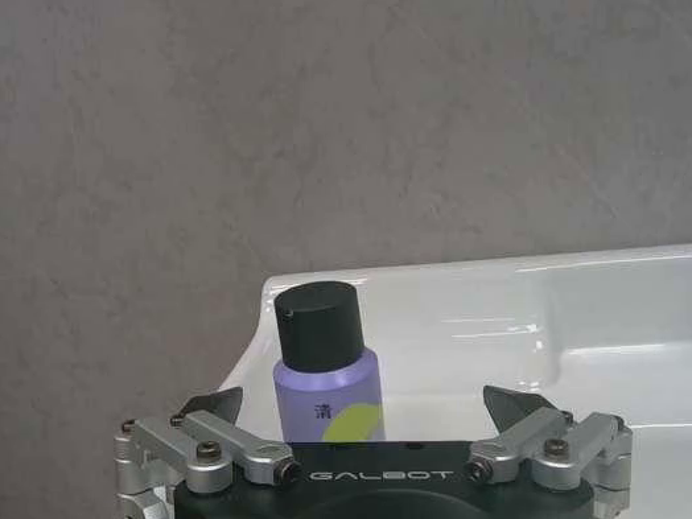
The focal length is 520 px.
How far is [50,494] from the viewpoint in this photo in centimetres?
57.8

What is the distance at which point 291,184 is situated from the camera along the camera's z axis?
42.3 centimetres

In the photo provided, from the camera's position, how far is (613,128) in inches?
14.74

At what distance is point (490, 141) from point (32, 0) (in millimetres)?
377

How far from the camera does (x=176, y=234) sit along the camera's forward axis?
45.3 cm

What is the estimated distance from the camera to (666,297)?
0.369 m

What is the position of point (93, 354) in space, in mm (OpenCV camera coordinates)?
(-253, 95, 508)

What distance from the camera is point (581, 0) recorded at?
1.166 ft

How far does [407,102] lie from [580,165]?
0.136 meters

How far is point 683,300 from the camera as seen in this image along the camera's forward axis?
14.46 inches

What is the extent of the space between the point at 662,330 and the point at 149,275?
0.420m

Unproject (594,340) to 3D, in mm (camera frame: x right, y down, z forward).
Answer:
(182, 59, 379)

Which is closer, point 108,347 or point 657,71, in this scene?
point 657,71

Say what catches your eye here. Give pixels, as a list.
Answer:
- bottle [325, 369]

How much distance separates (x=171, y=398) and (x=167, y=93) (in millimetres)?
287

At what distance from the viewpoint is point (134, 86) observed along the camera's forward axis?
0.419 metres
